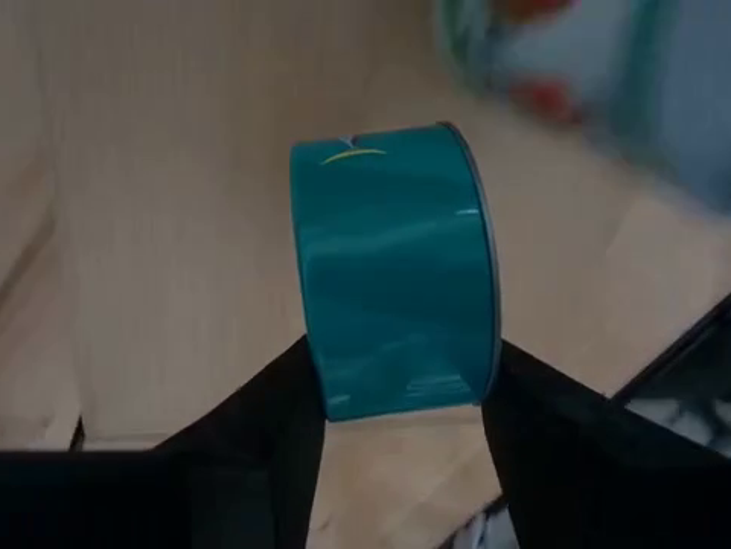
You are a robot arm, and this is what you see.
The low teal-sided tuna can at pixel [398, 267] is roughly 0.03 m across.
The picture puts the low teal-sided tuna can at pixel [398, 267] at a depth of 0.09 m.
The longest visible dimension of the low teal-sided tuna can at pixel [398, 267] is 0.06 m.
